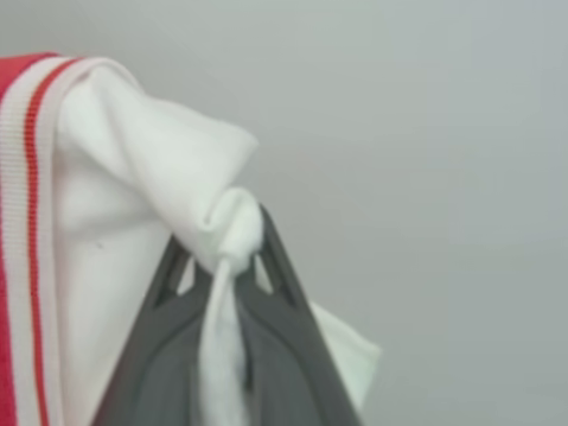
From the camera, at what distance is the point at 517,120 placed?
0.342m

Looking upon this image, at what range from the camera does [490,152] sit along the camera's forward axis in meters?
0.351

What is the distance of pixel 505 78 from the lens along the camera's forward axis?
1.101 ft

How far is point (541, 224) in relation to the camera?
358 mm

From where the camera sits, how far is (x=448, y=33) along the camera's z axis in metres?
0.333

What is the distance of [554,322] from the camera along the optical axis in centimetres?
37.5

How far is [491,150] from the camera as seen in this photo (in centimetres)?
35.0

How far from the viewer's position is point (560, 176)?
1.138 feet
